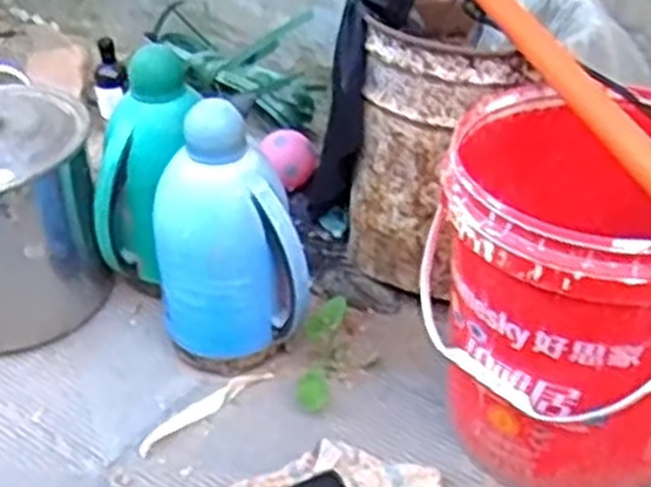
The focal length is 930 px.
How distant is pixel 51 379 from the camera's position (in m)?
1.183

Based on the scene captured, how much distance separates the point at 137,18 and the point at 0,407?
3.792ft

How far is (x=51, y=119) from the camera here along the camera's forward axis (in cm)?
120.0

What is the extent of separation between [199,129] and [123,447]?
0.380 m

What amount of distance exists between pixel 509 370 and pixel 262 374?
0.365 m

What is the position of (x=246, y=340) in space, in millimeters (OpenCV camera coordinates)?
(-96, 119, 1143)

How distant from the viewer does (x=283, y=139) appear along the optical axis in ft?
5.063

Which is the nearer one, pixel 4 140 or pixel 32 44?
pixel 4 140

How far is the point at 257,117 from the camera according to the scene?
5.519 ft

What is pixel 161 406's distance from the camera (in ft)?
3.756

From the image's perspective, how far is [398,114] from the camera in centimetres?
116.7

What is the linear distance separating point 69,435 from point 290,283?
319 mm

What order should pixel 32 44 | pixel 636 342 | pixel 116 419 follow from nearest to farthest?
pixel 636 342 < pixel 116 419 < pixel 32 44

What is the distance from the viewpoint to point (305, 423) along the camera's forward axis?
43.42 inches

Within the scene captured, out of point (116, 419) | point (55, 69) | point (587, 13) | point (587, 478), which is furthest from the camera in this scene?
point (55, 69)

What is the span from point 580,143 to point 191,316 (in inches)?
19.62

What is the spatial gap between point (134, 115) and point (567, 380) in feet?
2.043

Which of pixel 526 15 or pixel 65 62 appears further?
pixel 65 62

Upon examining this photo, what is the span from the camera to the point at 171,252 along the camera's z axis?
1100 millimetres

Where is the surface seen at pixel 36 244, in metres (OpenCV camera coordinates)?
(-0.382, 0.001, 1.227)

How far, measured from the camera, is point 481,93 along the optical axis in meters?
1.105

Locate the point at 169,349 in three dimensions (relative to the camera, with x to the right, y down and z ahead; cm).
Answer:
(-20.5, 13.8, 122.4)
